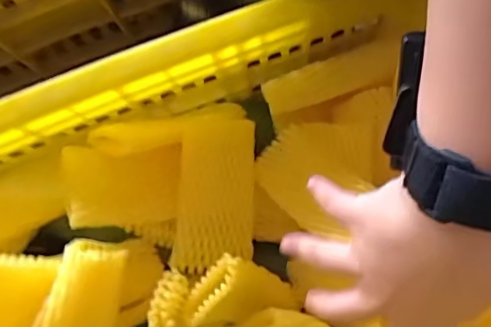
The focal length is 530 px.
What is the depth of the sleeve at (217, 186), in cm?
38.3
